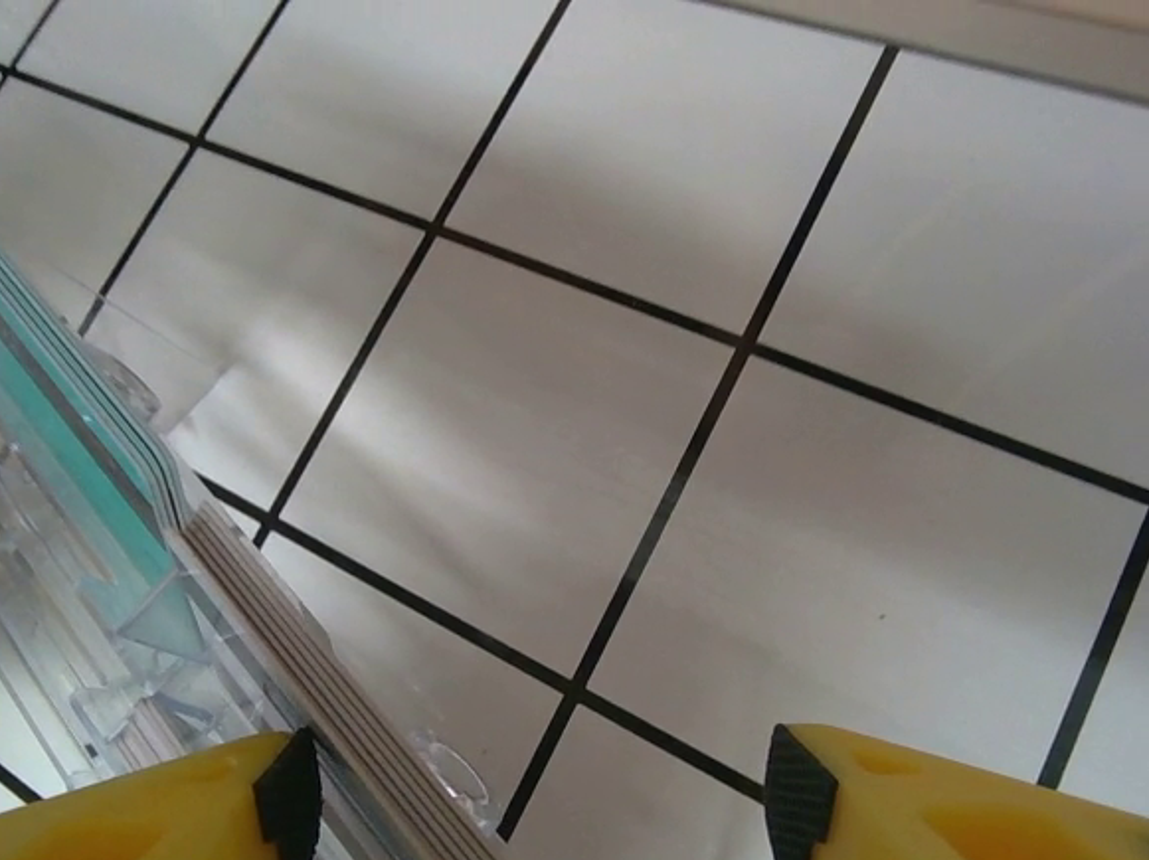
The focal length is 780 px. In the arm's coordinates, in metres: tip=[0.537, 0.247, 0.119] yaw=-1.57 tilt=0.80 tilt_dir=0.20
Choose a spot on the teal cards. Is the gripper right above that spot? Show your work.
Teal cards: pixel (56, 378)
Going straight down, the gripper lands at: (622, 755)
Gap right in the picture ≈ -0.069 m
Gap up in the picture ≈ 0.054 m
Picture right, in the arm's axes = (cos(yaw), sin(yaw)) = (cos(-1.57), sin(-1.57)) = (0.001, -1.000)
Picture up, in the arm's axes = (-sin(yaw), cos(yaw)) = (1.000, 0.001)
Move = gap right * picture right + gap up * picture up = -0.069 * (0.001, -1.000) + 0.054 * (1.000, 0.001) = (0.054, 0.069) m
New position = tip + move = (0.537, 0.247) + (0.054, 0.069) = (0.591, 0.316) m
Distance to move = sqrt(0.054^2 + 0.069^2) = 0.088 m
Lined up (within 0.02 m)? 0.088 >= 0.02, so no
